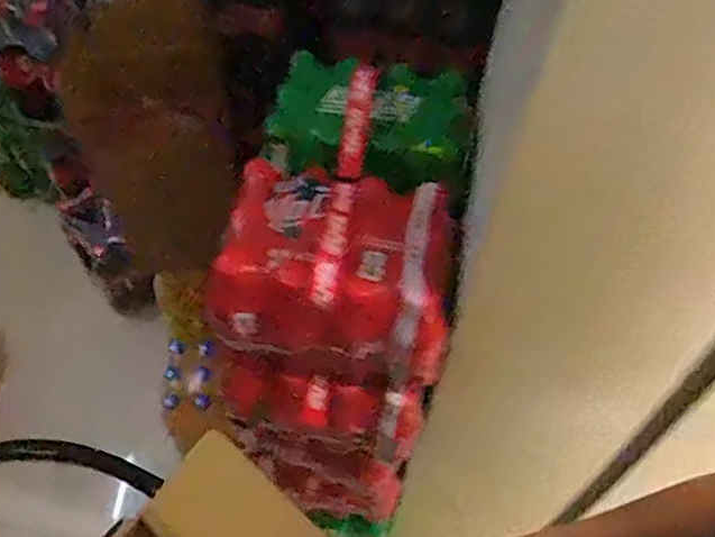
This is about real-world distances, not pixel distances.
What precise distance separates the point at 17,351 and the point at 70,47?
0.771 m

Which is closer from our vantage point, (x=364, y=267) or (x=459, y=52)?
(x=364, y=267)

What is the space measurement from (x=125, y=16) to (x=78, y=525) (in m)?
1.099

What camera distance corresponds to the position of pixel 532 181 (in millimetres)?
522

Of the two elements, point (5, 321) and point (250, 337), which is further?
point (5, 321)

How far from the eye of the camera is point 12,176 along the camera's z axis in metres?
1.814

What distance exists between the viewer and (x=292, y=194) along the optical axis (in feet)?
2.280

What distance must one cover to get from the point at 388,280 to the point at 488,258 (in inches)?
3.95

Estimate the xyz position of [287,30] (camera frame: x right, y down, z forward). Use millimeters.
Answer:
(-107, -365, 1033)

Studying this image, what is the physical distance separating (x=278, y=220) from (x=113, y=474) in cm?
112.0

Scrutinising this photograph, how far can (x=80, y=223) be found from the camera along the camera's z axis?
1.626 meters

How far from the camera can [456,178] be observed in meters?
0.735

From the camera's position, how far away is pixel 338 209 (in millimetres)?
677

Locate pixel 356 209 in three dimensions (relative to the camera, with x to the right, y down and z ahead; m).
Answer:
(-0.001, -0.059, 0.676)

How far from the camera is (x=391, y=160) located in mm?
746

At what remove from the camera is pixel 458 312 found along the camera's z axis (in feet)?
2.198

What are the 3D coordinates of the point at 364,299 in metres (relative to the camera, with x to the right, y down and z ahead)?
(0.006, 0.029, 0.633)

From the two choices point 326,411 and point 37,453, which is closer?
point 326,411

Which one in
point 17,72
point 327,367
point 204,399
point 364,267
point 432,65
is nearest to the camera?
point 364,267

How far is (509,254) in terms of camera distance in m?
0.594

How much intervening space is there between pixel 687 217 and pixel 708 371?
13.5cm

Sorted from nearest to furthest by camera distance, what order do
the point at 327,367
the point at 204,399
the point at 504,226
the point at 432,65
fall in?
the point at 504,226
the point at 327,367
the point at 432,65
the point at 204,399

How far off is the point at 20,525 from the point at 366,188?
1269mm
